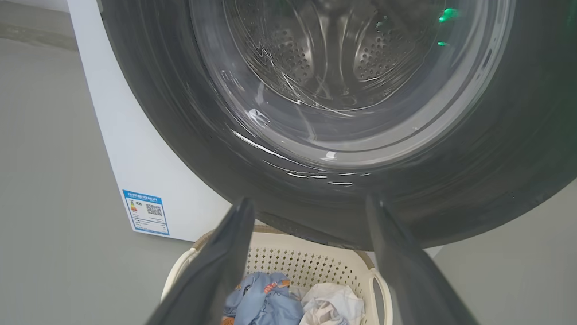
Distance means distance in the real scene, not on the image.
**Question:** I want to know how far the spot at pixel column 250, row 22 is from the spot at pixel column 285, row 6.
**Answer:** 1.8 inches

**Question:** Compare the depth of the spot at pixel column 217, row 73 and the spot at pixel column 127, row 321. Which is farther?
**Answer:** The spot at pixel column 127, row 321

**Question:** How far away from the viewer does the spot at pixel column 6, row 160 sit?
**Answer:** 26.9 inches

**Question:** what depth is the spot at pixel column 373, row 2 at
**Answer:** 12.0 inches

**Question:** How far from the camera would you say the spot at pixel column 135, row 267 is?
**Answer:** 21.2 inches

